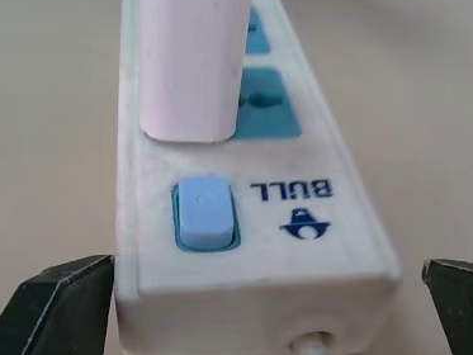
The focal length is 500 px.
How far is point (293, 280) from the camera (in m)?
0.090
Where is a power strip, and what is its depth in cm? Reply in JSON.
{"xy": [310, 264], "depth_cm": 9.2}
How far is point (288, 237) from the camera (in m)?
0.096
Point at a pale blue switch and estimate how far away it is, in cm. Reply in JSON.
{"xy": [206, 197], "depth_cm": 9.9}
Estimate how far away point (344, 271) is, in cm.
9.2
